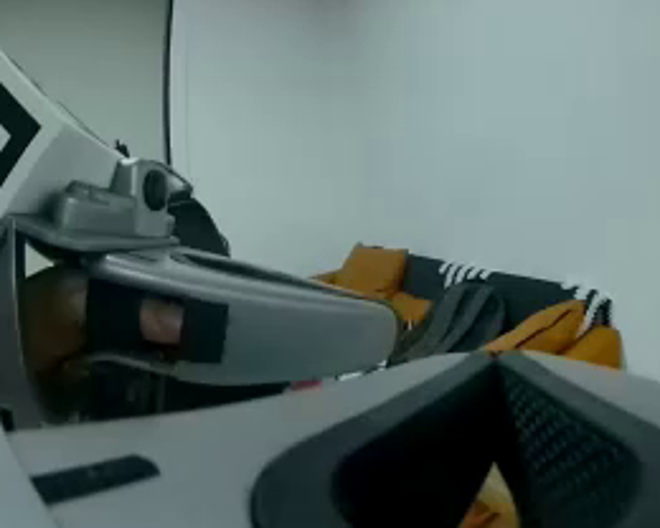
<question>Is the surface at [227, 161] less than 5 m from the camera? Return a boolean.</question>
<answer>True</answer>
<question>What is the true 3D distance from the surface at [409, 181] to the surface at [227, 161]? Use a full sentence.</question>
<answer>The distance of the surface at [409, 181] from the surface at [227, 161] is about 1211 mm.</answer>
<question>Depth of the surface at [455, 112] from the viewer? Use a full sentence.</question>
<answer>The surface at [455, 112] lies at roughly 1503 mm from the camera.</answer>
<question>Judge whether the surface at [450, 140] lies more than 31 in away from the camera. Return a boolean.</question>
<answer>True</answer>
